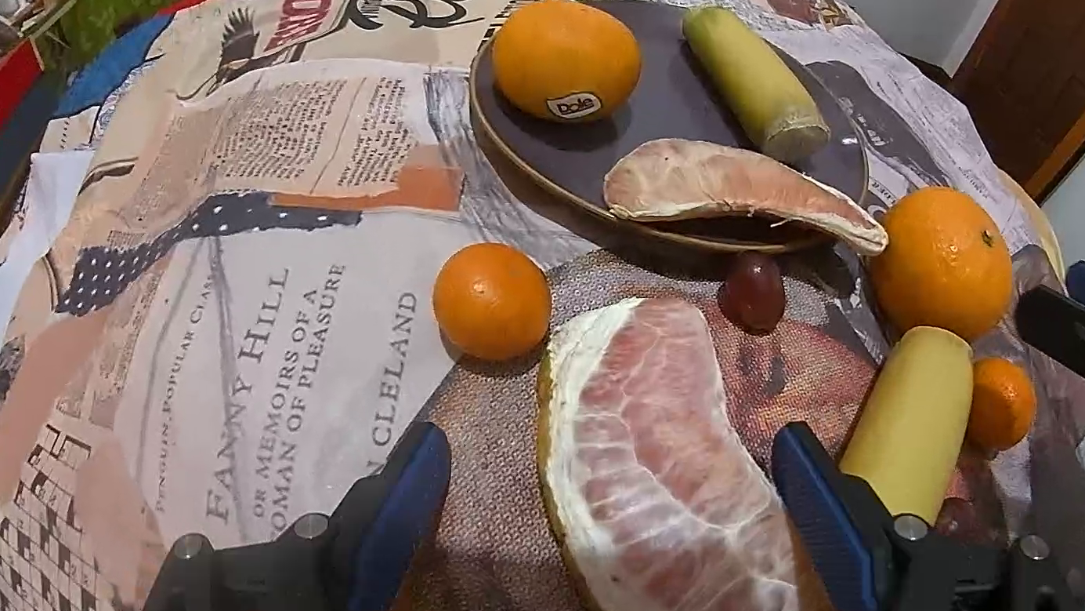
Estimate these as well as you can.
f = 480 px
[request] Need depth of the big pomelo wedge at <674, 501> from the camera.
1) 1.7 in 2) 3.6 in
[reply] 2
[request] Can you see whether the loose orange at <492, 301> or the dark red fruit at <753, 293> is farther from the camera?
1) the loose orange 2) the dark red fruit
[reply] 2
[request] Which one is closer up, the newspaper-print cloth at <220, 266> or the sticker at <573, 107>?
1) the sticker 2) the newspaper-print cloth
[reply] 2
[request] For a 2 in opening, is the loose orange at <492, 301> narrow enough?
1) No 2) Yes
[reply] 2
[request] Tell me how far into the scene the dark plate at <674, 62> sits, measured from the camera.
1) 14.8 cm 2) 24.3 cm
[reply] 2
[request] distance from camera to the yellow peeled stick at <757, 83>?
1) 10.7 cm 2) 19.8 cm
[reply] 2
